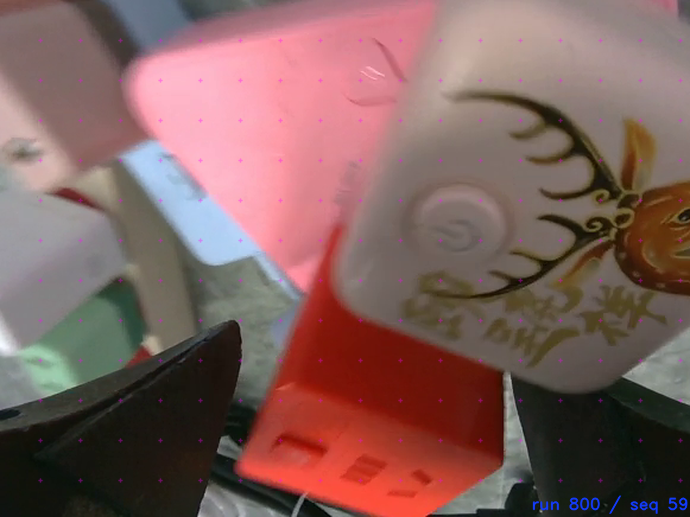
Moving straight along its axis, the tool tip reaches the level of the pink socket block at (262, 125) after 30 millimeters.
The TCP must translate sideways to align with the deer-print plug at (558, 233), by 30 millimeters right.
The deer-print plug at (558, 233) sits 66 millimeters from the camera.
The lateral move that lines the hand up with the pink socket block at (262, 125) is 29 millimeters left.
